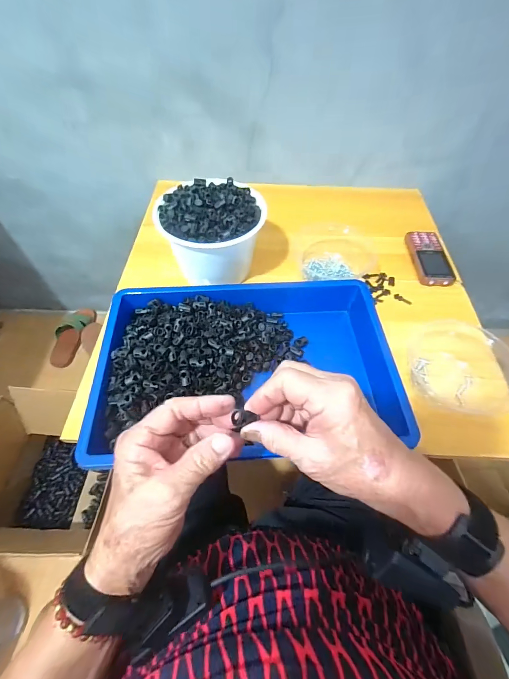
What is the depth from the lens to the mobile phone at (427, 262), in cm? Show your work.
Opposite edges: (420, 231), (440, 286)
Real size parallel to the image plane: about 10.6 cm
Apparent size = sqrt((440 - 420)^2 + (286 - 231)^2) = 59 px
Focal length: about 320 px
Depth = focal length * real size / apparent size = 320 * 10.6 / 59 = 57.5 cm
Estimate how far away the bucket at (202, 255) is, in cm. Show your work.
Opposite edges: (152, 218), (266, 218)
Real size parallel to the image plane: about 18.9 cm
Apparent size = 266 - 152 = 114 px
Depth = focal length * real size / apparent size = 320 * 18.9 / 114 = 53.1 cm
